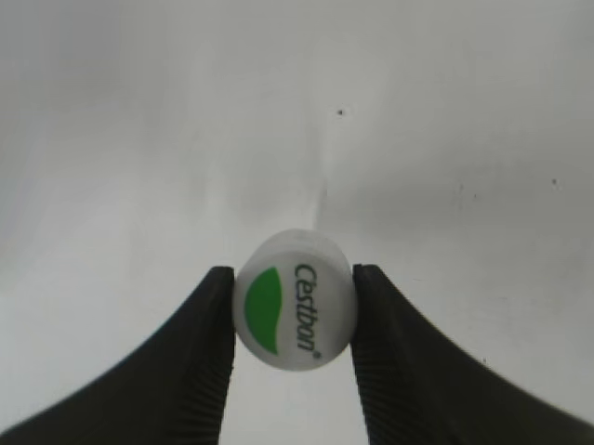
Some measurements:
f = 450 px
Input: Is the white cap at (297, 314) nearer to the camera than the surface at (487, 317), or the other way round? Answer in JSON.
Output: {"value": "white cap at (297, 314)"}
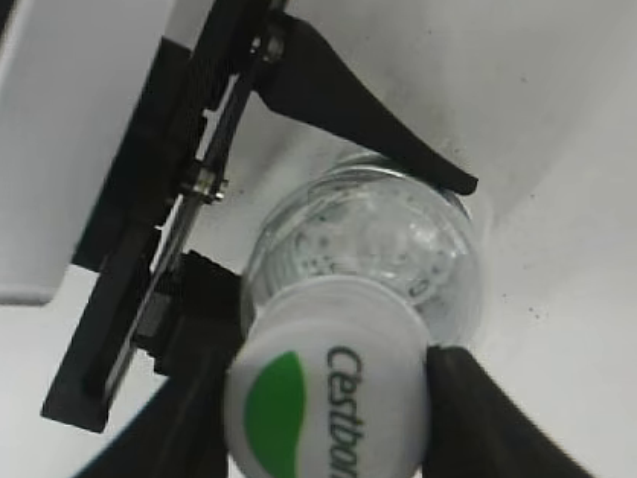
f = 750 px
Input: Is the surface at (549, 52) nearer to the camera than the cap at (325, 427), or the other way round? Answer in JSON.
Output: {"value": "cap at (325, 427)"}
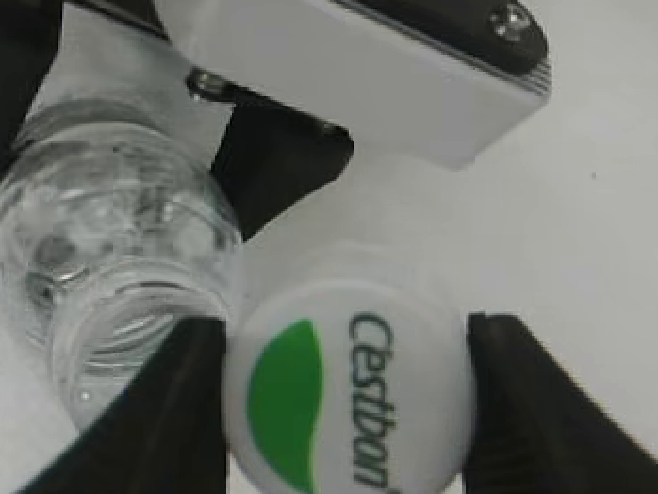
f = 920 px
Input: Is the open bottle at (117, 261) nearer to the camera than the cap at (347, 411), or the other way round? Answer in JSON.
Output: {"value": "cap"}
